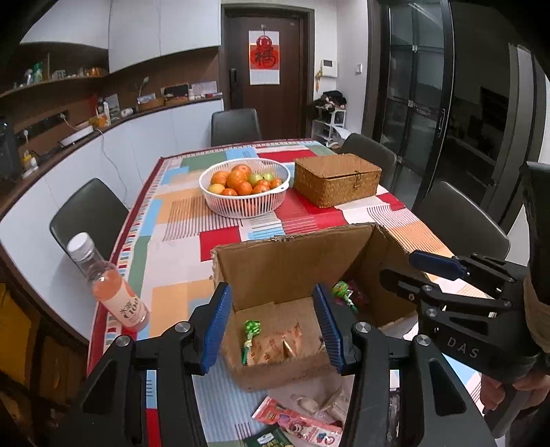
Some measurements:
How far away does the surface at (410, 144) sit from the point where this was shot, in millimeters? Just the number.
1328
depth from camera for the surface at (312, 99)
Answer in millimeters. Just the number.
1963
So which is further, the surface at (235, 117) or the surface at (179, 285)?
surface at (235, 117)
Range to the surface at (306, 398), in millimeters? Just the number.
223
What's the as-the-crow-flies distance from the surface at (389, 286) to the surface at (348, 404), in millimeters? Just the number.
188
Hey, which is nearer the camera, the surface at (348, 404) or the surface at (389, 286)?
surface at (389, 286)
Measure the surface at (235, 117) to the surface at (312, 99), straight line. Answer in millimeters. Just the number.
1045
